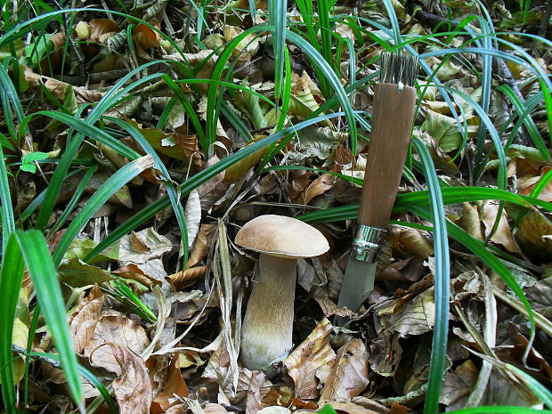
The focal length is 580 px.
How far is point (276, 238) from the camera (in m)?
0.348
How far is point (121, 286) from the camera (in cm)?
38.0
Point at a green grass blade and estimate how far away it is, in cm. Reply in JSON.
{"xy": [200, 181], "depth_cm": 39.1}
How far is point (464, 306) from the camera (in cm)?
35.2
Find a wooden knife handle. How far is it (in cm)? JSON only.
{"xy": [386, 151], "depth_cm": 34.2}
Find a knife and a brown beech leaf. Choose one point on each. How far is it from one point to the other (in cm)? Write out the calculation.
Knife: at (381, 173), depth ≈ 34.7 cm
Brown beech leaf: at (310, 361), depth ≈ 37.2 cm
Difference in the image plane ≈ 12.6 cm
Depth difference = 37.2 − 34.7 = 2.5 cm
Total distance = √(difference in the image plane² + depth difference²) = √(12.6² + 2.5²) = 12.8 cm
